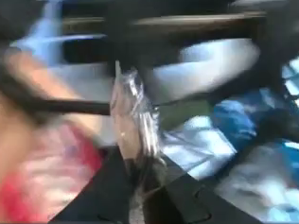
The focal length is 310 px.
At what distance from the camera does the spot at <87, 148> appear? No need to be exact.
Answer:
0.59 meters
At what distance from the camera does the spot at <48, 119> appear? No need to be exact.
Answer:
0.61 meters
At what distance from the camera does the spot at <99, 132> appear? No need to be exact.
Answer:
0.79 meters
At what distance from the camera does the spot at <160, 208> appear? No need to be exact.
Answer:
0.07 meters
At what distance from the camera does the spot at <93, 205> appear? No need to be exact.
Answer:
0.06 meters
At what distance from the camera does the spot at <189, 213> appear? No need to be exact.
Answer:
0.06 meters
